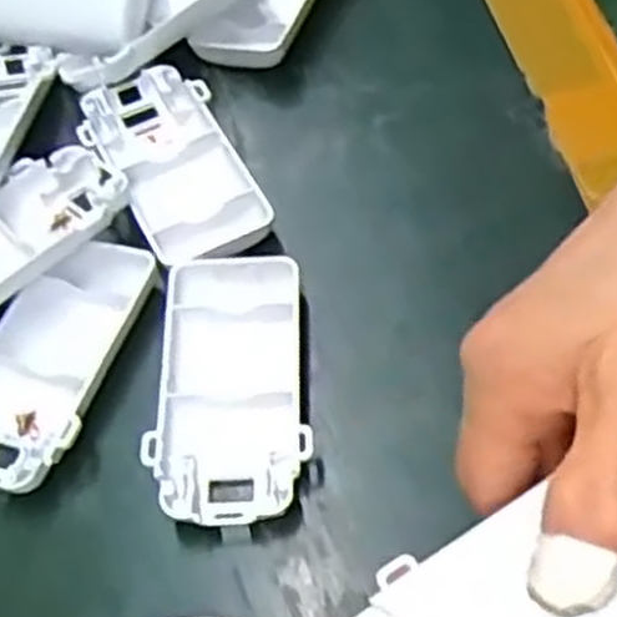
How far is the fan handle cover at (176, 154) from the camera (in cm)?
36.2
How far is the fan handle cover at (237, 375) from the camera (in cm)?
31.2
